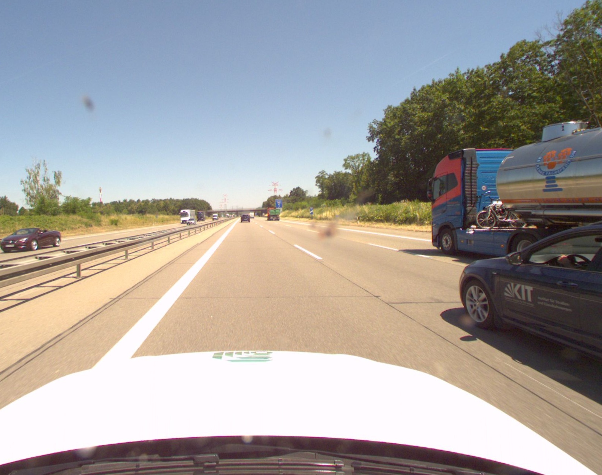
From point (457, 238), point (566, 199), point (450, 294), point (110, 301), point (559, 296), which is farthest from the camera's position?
point (457, 238)

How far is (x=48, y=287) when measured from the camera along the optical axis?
299 inches

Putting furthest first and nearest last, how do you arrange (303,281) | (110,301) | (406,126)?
1. (406,126)
2. (303,281)
3. (110,301)

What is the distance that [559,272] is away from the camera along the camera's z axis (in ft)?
14.2

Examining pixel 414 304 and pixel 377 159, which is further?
pixel 377 159

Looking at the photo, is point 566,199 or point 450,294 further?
point 566,199

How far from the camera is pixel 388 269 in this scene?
35.0ft

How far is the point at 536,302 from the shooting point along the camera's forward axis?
450 cm

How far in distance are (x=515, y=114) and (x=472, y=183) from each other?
26.2 metres

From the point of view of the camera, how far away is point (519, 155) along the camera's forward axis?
1276cm

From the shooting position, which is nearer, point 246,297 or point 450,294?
point 246,297

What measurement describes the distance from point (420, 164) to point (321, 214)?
2319 cm

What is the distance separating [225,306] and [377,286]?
136 inches

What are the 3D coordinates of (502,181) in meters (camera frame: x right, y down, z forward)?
(6.08, -1.75, 12.65)

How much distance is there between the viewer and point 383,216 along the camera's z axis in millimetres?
44036

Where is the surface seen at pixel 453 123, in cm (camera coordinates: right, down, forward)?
(1722, -1327, 4595)

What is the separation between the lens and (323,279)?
8891mm

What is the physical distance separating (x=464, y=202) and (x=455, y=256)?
1.84 m

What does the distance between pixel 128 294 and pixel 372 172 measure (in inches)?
2690

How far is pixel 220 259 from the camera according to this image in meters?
12.6

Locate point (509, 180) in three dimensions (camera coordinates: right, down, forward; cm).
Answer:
(629, -181, 1267)

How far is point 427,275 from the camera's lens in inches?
375

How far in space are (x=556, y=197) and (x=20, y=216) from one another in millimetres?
50146
